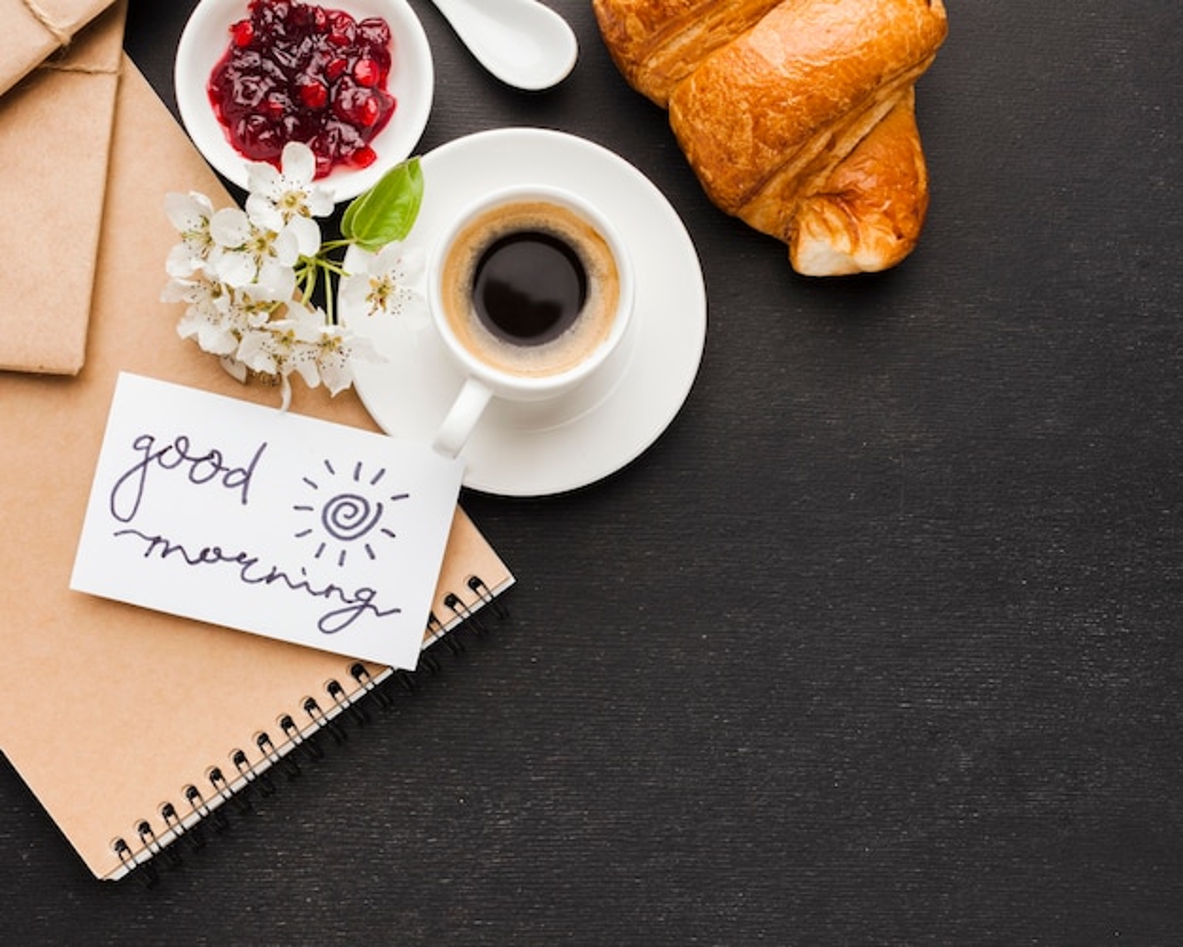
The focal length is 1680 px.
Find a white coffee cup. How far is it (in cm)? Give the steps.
Location: (526, 299)
Edge pixels: (454, 456), (575, 195)
Apparent span = √((575 - 454)² + (456 - 195)²) = 288 px
Real span ≈ 8.9 cm
Depth = focal length · real span / apparent span = 1680 · 8.9 / 288 = 51.9 cm
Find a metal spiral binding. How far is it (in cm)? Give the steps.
Location: (290, 747)
Edge pixels: (123, 868), (494, 596)
Apparent span = √((494 - 123)² + (868 - 596)²) = 460 px
Real span ≈ 14.7 cm
Depth = focal length · real span / apparent span = 1680 · 14.7 / 460 = 53.7 cm
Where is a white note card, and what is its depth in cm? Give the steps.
Location: (267, 522)
Edge pixels: (97, 477), (441, 564)
Apparent span = √((441 - 97)² + (564 - 477)²) = 355 px
Real span ≈ 11.2 cm
Depth = focal length · real span / apparent span = 1680 · 11.2 / 355 = 53.0 cm
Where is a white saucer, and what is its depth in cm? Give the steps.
Location: (611, 394)
Edge pixels: (513, 496), (592, 144)
Apparent span = √((592 - 513)² + (496 - 144)²) = 361 px
Real span ≈ 11.3 cm
Depth = focal length · real span / apparent span = 1680 · 11.3 / 361 = 52.6 cm
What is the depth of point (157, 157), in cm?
53.3
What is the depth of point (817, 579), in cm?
55.5
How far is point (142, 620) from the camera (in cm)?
53.3
